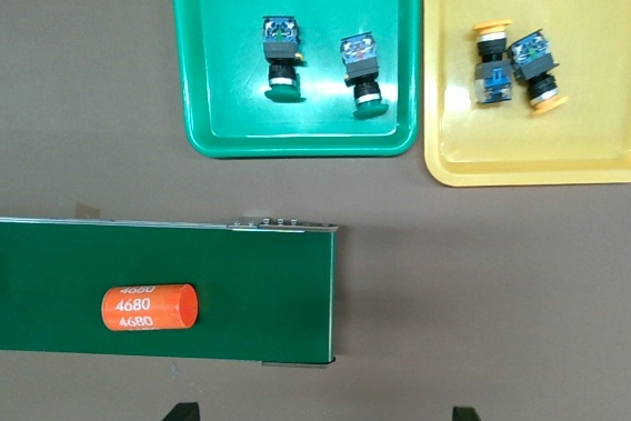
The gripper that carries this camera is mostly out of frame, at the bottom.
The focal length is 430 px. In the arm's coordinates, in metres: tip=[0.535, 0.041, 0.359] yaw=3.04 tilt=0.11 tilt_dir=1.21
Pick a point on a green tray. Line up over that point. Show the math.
Green tray: at (230, 119)
Going straight down, the gripper lands at: (354, 244)
Error right in the picture ≈ -0.139 m
Error up in the picture ≈ 0.147 m
Picture right, in the arm's axes = (cos(yaw), sin(yaw)) = (cos(3.04), sin(3.04)) = (-0.995, 0.101)
Picture up, in the arm's axes = (-sin(yaw), cos(yaw)) = (-0.101, -0.995)
Move = error right × picture right + error up × picture up = -0.139 × (-0.995, 0.101) + 0.147 × (-0.101, -0.995) = (0.123, -0.160) m
Target = tip + move = (0.535, 0.041) + (0.123, -0.160) = (0.658, -0.119) m
Distance to move = √(0.123² + (-0.160)²) = 0.202 m
Lined up already (within 0.02 m)? 0.202 ≥ 0.02, so no
